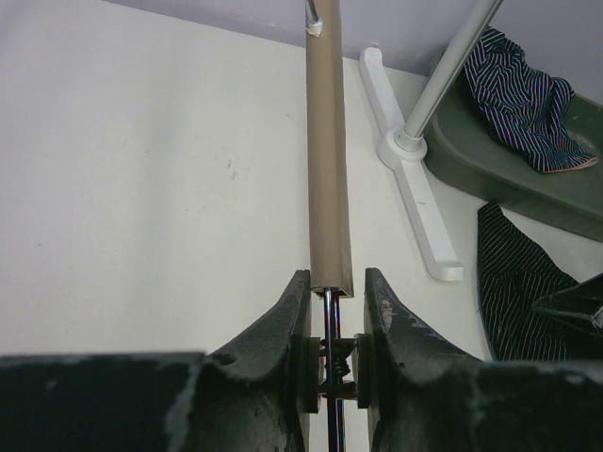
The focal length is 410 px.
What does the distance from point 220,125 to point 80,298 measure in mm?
230

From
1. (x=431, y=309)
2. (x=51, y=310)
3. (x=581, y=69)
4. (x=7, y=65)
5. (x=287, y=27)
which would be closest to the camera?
(x=51, y=310)

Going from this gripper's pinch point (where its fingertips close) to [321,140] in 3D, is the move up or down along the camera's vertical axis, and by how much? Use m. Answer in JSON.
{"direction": "up", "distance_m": 0.047}

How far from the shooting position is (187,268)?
1.214ft

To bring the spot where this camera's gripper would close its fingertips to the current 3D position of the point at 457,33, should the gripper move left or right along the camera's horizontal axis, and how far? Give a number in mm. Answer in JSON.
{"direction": "right", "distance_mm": 133}

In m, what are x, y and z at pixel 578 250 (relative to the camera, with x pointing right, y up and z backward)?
(0.364, -0.033, -0.496)

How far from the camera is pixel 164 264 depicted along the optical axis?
0.368 metres

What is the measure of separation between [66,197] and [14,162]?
2.26 inches

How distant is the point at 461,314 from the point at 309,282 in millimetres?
332

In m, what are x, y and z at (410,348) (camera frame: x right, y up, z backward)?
(0.021, -0.024, -0.078)

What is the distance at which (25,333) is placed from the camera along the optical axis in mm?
317

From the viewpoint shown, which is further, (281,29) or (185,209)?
(281,29)

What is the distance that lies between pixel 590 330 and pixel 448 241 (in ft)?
0.521

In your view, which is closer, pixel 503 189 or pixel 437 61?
pixel 503 189

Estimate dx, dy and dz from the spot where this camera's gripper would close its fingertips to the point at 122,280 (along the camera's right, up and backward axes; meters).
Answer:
(-0.161, -0.026, -0.205)

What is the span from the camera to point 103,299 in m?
0.342

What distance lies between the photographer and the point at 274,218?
1.372ft

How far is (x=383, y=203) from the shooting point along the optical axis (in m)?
0.463

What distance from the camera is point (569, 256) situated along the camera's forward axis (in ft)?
1.598

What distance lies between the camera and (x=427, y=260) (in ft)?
1.388

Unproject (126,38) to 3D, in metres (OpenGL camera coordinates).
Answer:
(-0.208, 0.226, -0.514)

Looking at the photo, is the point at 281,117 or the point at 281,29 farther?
the point at 281,29

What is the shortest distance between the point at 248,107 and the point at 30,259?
27.1 cm

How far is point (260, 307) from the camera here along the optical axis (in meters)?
0.365

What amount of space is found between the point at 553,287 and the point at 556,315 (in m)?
0.116

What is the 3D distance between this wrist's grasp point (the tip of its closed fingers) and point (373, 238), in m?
0.291

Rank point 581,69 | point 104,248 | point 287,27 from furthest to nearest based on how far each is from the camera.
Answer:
point 581,69 > point 287,27 > point 104,248
